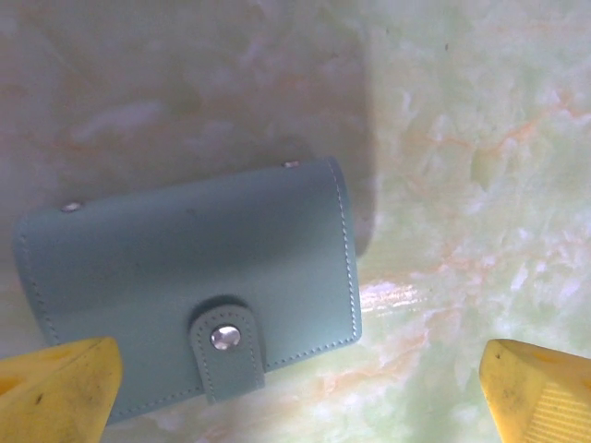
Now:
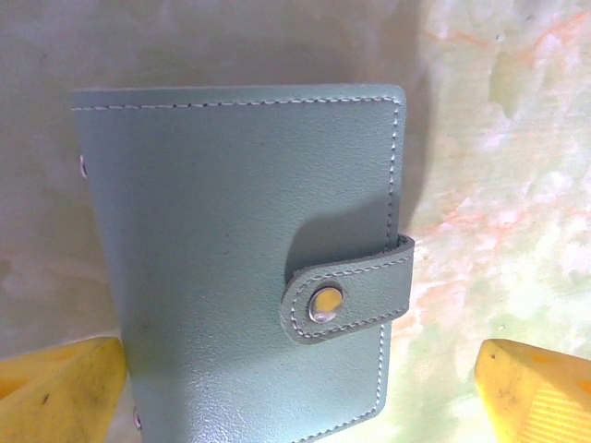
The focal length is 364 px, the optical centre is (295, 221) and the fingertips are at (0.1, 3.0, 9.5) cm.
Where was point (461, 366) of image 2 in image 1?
[460, 378]
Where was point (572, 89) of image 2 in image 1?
[527, 172]
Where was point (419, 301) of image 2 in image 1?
[427, 323]
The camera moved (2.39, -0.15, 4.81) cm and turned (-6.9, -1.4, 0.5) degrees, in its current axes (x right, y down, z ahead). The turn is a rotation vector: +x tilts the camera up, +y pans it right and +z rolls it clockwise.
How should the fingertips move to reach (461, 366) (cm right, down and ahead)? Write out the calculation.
Same point in image 1: (460, 378)
Lens distortion: small
Corrected for the turn = (460, 378) rotated by (6.9, 1.4, -0.5) degrees = (465, 328)
Parallax in y = 328 - 366 = -38 px
Pixels from centre = 328 - 221 = 107 px
Depth = (focal length * move down - pixels from centre * move ahead) / parallax = (364 * (-0.15) - 107 * 4.81) / (-38) = (-54.6 - 514.67) / (-38) = -569.27 / (-38) = 15.0 cm
Right of the camera = (x - centre x) * depth / focal length = (461 - 295) * 15.0 / 364 = 6.8 cm
Down from the camera = (y - centre y) * depth / focal length = (366 - 221) * 15.0 / 364 = 6.0 cm
Offset = (right, down, depth) - fingertips = (6.8, 6.0, 15.0) - (0.1, 3.0, 9.5) = (6.7, 3.0, 5.5) cm
Between the fingers? no
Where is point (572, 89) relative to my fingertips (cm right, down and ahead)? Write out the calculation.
Same point in image 1: (527, 172)
Lens distortion: small
Corrected for the turn = (527, 172) rotated by (6.9, 1.4, -0.5) degrees = (545, 123)
Parallax in y = 123 - 89 = 34 px
Pixels from centre = 123 - 221 = -98 px
Depth = (focal length * move down - pixels from centre * move ahead) / parallax = (364 * (-0.15) - (-98) * 4.81) / 34 = (-54.6 - (-471.38)) / 34 = 416.78 / 34 = 12.3 cm
Right of the camera = (x - centre x) * depth / focal length = (572 - 295) * 12.3 / 364 = 9.4 cm
Down from the camera = (y - centre y) * depth / focal length = (89 - 221) * 12.3 / 364 = -4.5 cm
Offset = (right, down, depth) - fingertips = (9.4, -4.5, 12.3) - (0.1, 3.0, 9.5) = (9.3, -7.5, 2.8) cm
Between the fingers? no
